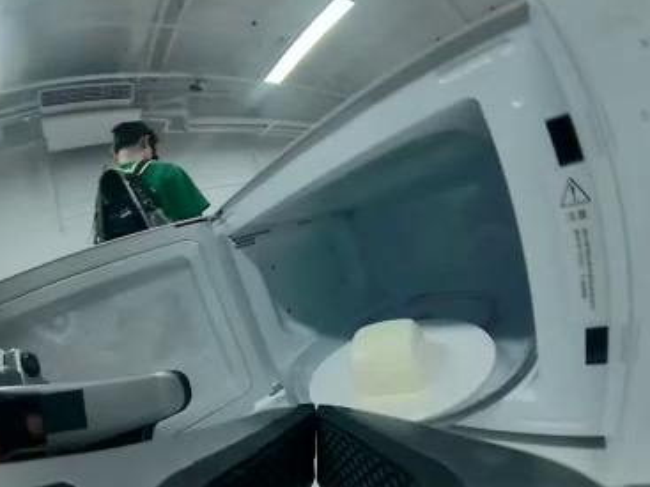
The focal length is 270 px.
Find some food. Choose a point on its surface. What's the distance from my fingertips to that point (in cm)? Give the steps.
Where the fingertips would meet: at (298, 402), depth ≈ 10.7 cm
Food: at (390, 362), depth ≈ 18.3 cm
Ahead = object depth − fingertip depth = 18.3 − 10.7 = 7.6 cm
Right of the fingertips ≈ 6.1 cm
Down from the fingertips ≈ 0.8 cm
Distance = √(ahead² + right² + down²) = √(7.6² + 6.1² + 0.8²) = 9.8 cm
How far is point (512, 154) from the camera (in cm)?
10.3
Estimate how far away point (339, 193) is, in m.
0.38
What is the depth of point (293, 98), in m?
3.83
